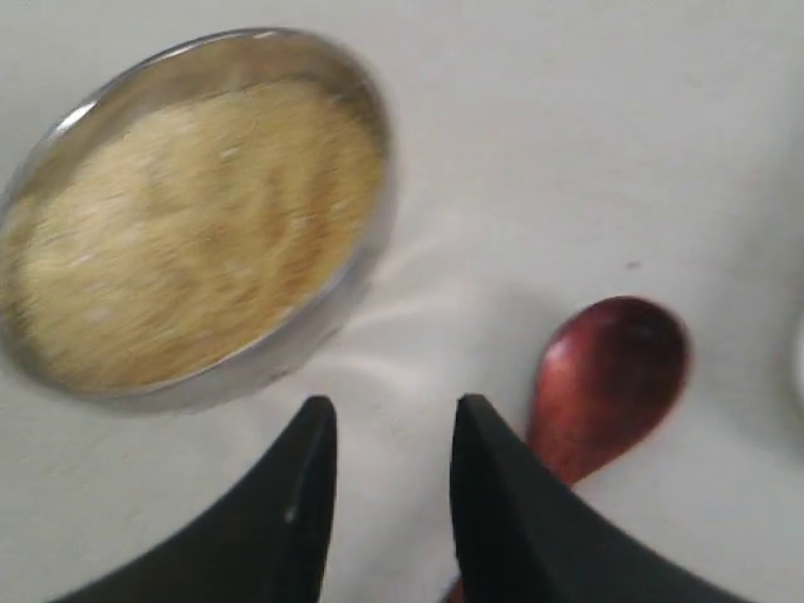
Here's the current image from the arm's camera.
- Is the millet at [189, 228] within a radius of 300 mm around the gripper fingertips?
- Yes.
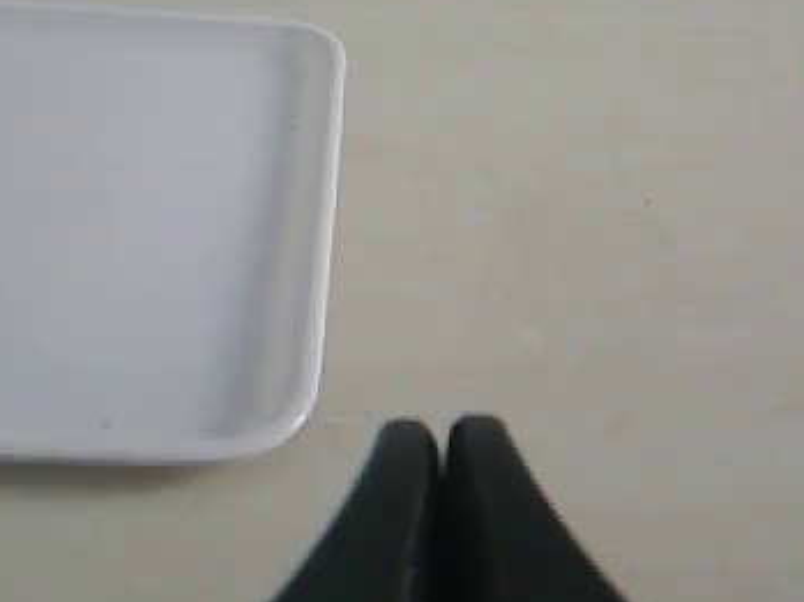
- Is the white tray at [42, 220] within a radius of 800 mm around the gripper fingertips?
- Yes.
